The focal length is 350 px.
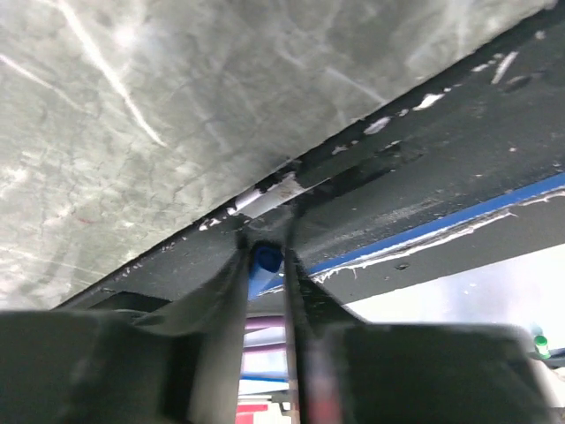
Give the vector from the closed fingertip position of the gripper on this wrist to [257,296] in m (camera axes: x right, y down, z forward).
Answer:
(-0.007, 0.027, 0.040)

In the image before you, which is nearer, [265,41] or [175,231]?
[265,41]

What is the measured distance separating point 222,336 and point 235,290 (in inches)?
0.95

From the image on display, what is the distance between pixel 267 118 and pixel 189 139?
2.2cm

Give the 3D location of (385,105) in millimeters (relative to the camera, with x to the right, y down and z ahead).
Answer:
(25, -26, 83)

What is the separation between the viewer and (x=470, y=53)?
0.07 metres

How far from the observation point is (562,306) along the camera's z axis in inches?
9.85

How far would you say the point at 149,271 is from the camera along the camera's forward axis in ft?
0.54

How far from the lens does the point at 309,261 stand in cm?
15.8

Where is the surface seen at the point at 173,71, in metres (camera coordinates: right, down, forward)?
(-0.023, -0.030, 0.072)

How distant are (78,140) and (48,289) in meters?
0.14

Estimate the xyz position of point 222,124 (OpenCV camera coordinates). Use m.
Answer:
(-0.015, -0.022, 0.086)

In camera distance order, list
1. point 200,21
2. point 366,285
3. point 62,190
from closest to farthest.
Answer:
1. point 200,21
2. point 62,190
3. point 366,285

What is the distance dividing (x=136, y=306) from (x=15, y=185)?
0.11 metres

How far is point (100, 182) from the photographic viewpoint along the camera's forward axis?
0.344 ft

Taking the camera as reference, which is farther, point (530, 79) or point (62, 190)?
point (62, 190)

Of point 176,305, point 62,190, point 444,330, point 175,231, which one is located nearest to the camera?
point 444,330

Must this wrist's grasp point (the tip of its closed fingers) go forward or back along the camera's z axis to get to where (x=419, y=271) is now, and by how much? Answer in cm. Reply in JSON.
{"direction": "forward", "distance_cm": 2.0}

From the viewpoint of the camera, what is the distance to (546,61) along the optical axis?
7.2 cm

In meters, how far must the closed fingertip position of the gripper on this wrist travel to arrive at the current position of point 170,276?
0.06

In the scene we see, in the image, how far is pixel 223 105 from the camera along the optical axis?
0.265 ft

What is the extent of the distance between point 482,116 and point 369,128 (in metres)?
0.03

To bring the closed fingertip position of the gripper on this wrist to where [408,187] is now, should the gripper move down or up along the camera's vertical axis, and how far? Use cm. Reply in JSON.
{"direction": "up", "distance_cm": 2.6}

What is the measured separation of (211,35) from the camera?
0.216 ft

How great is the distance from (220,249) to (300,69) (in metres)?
0.09

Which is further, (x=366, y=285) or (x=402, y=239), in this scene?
(x=366, y=285)

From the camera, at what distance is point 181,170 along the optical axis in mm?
101
